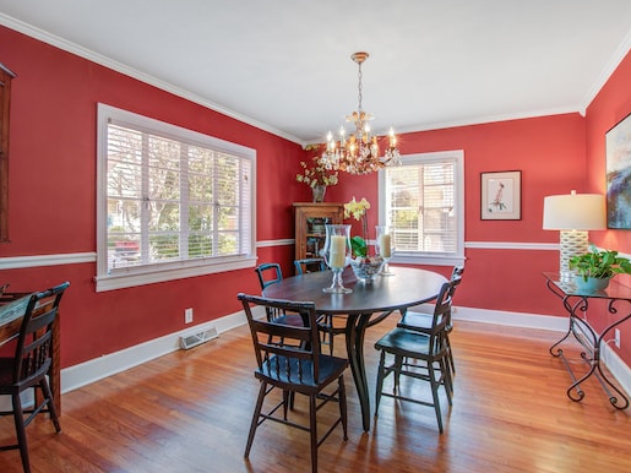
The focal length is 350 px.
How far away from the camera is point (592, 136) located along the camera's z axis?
370 centimetres

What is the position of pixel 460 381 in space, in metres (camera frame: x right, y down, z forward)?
(1.10, 1.11, 2.78)

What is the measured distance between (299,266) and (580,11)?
2.68 m

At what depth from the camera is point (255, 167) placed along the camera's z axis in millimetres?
4318

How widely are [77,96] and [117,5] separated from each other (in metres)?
0.84

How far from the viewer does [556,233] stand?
4.13 meters

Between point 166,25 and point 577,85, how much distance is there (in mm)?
3655

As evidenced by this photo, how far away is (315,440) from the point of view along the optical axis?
5.64 ft

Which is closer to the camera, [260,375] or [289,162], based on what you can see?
[260,375]

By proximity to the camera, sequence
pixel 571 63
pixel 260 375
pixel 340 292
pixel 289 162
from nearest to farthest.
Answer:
pixel 260 375, pixel 340 292, pixel 571 63, pixel 289 162

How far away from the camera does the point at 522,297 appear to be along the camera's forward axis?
4246 millimetres

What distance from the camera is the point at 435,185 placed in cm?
463

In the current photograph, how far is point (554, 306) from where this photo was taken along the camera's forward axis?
4.11m

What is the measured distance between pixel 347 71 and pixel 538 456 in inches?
114

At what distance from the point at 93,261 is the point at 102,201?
0.47 metres

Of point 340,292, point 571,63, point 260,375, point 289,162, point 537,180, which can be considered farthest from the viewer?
point 289,162

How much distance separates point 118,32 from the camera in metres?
2.28

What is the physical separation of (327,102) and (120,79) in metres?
1.99

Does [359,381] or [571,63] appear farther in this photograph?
[571,63]

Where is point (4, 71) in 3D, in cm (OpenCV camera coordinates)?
(-188, -99, 197)

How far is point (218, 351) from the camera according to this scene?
130 inches

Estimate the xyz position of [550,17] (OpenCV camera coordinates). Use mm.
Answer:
(1480, -1385, 2250)

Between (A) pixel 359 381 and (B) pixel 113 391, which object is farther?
(B) pixel 113 391
